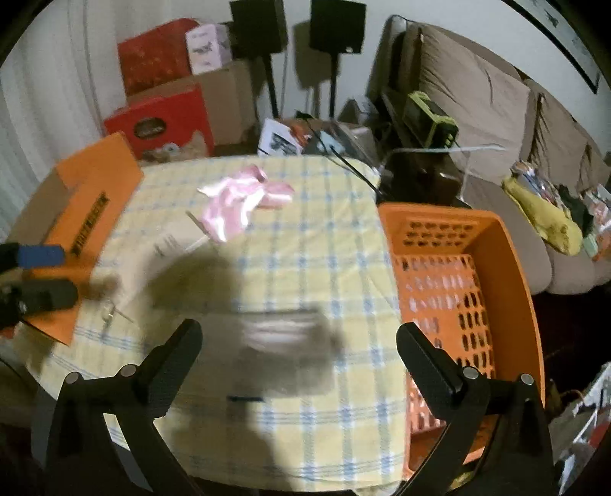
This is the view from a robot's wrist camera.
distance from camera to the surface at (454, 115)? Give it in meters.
Approx. 0.533 meters.

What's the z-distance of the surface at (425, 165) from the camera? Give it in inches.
Approx. 14.4 inches.

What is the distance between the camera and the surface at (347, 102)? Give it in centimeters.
Approx. 88.4 centimeters.

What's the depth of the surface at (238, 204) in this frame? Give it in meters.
Approx. 0.259 meters.

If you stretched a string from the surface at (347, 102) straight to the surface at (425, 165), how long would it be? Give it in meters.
Approx. 0.729 meters.

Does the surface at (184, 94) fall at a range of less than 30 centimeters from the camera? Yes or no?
No.

